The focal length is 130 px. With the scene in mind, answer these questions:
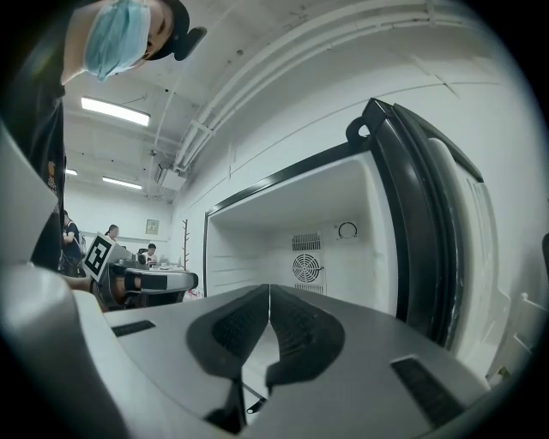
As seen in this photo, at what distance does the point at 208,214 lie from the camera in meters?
0.335

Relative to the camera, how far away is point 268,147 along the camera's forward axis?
1261mm

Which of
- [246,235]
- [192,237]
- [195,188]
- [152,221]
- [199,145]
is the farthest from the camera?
[152,221]

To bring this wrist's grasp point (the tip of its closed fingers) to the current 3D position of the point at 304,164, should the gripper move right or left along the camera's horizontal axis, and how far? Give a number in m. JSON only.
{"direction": "right", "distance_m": 0.051}

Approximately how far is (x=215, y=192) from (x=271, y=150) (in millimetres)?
1087

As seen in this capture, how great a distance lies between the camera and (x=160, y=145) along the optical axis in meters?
2.018

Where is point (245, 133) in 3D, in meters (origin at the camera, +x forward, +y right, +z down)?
(1.638, -0.370, -1.257)

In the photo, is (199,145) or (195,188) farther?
(195,188)

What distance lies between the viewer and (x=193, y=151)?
1.882 meters

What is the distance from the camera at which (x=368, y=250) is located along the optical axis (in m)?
0.253

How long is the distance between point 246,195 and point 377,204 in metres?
0.199

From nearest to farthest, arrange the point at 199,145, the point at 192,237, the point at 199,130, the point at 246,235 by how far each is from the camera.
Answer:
the point at 246,235 → the point at 199,130 → the point at 199,145 → the point at 192,237

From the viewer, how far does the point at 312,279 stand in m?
0.325

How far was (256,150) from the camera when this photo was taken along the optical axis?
4.522ft

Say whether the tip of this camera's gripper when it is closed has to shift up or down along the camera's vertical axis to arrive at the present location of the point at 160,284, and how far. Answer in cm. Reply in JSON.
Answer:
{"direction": "down", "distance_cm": 3.2}

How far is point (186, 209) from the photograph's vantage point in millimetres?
2689

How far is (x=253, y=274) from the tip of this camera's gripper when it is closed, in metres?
0.340

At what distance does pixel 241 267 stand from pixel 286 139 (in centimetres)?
120.0

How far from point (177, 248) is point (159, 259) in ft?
4.405

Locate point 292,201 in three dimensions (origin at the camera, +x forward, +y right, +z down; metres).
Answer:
(0.229, 0.038, -0.036)

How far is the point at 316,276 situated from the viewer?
32.0 centimetres

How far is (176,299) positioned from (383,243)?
285 millimetres

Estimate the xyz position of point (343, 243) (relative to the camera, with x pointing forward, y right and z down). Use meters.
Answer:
(0.297, 0.180, 0.056)

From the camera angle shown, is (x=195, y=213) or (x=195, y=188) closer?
(x=195, y=213)

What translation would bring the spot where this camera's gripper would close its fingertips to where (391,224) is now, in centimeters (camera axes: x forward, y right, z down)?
(-1.3, 11.6, -5.0)

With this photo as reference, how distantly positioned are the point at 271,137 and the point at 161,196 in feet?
14.120

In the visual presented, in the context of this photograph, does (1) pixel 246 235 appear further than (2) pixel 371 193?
Yes
